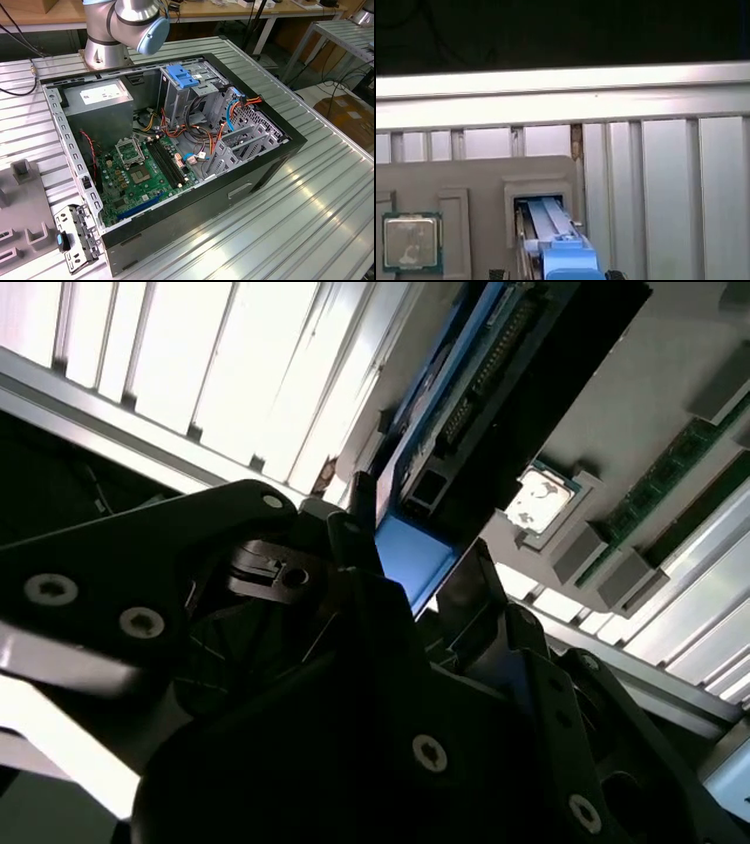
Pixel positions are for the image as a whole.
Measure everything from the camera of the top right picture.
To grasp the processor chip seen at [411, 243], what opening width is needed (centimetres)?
3.7 centimetres
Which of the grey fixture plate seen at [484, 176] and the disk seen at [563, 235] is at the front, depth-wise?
The disk
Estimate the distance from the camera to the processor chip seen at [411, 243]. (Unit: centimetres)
26.0 centimetres
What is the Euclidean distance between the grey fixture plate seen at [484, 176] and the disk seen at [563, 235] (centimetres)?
11.9 centimetres
